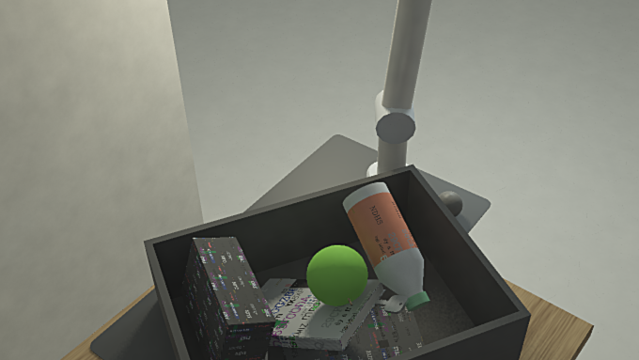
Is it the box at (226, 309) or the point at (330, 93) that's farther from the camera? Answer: point at (330, 93)
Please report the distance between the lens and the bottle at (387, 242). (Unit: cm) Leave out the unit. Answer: 92.3
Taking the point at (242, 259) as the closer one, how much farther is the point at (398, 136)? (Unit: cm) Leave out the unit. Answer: 15.5
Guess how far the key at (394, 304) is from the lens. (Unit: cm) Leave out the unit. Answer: 91.6
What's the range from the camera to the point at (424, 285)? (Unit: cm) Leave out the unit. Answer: 106.5
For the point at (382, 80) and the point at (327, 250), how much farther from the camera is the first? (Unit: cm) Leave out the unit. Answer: 189.5
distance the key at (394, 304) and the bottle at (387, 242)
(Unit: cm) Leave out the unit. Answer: 7.6
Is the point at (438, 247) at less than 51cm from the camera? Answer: no
